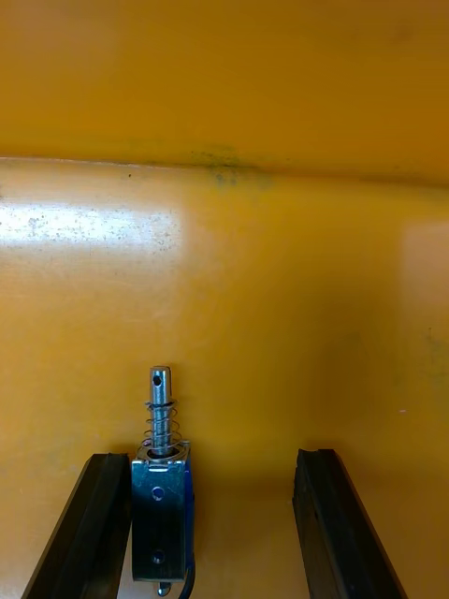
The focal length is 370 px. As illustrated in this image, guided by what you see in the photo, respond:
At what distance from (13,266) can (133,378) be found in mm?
46

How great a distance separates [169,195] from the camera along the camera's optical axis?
4.06 inches

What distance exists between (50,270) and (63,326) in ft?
0.052

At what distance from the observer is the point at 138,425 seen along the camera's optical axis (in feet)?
0.342

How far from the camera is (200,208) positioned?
10.3 cm

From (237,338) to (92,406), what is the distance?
0.149 ft

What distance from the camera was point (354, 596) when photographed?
0.061 m

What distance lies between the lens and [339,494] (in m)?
0.082

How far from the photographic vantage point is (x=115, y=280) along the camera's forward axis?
0.103 m

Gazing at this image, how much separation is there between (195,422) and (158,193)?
66mm

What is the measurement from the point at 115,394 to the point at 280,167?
0.078 meters

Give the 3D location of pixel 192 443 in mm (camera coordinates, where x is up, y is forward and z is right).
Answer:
(-44, 105, -7)

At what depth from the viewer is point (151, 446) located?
10.0 cm

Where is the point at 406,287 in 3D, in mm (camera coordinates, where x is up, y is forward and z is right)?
(1, 104, 55)

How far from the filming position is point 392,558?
0.348 ft

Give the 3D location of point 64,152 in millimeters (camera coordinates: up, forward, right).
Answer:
(38, 99, -41)

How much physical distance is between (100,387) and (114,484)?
0.026m

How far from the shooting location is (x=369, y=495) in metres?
0.106
